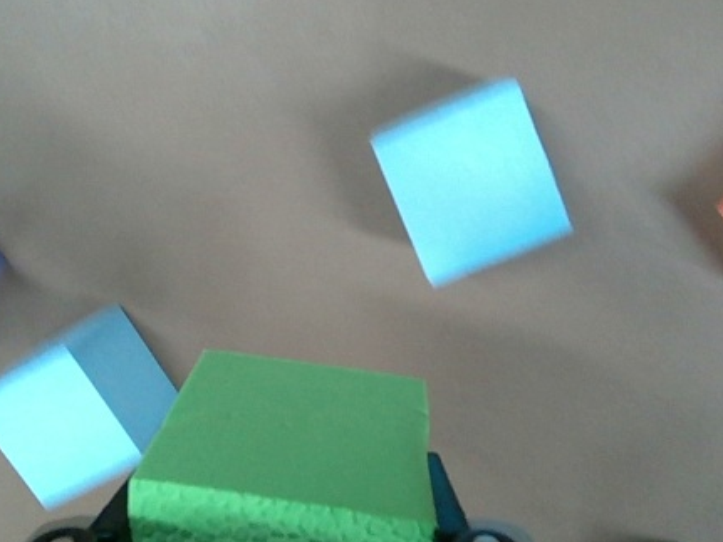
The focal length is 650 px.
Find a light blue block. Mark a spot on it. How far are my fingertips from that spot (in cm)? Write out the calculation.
Where the fingertips would meet: pixel (291, 511), depth: about 16.4 cm
Light blue block: pixel (467, 170), depth: about 25.2 cm
Ahead = object depth - fingertip depth = 25.2 - 16.4 = 8.8 cm
Right of the fingertips: about 6.2 cm
Down from the fingertips: about -9.9 cm
Straight-line distance = sqrt(ahead^2 + right^2 + down^2) = sqrt(8.8^2 + 6.2^2 + (-9.9)^2) = 14.6 cm
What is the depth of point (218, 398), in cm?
15.2
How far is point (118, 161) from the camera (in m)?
0.320
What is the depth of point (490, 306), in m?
0.327
